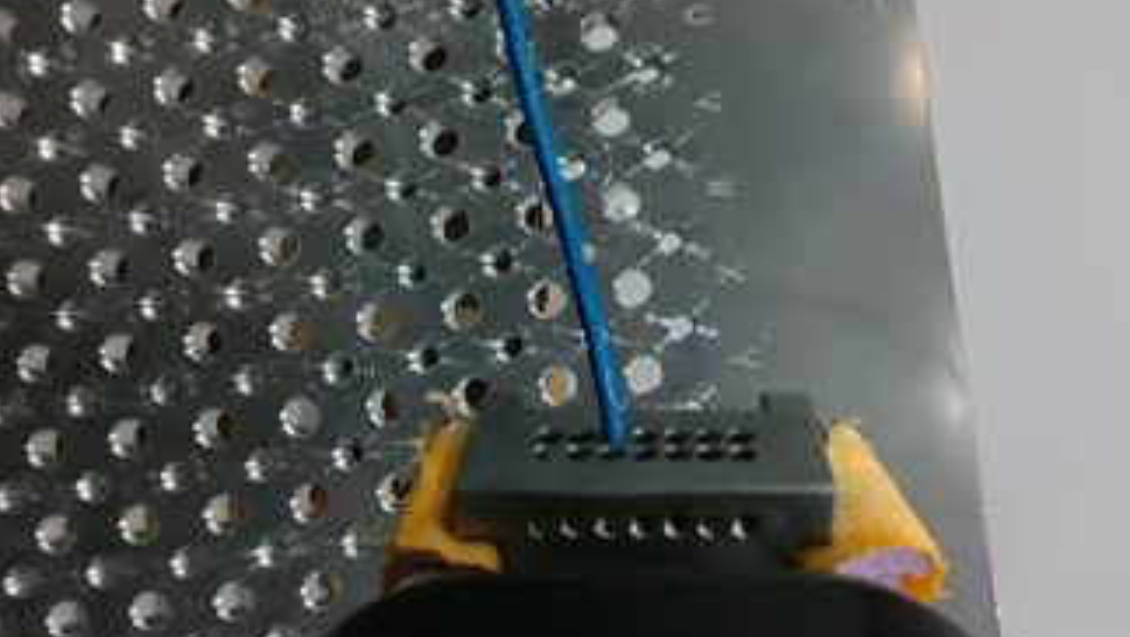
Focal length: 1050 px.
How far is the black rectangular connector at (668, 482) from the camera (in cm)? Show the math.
Physical span ≈ 4.1 cm
Endpoints: (455, 485), (830, 480)
Apparent span = √((830 − 455)² + (485 − 480)²) = 375 px
Distance = focal length × physical span ÷ apparent span = 1050 × 4.1 ÷ 375 = 11.5 cm
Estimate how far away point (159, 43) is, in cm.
24.9
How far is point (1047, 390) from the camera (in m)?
0.243
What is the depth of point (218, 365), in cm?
24.6
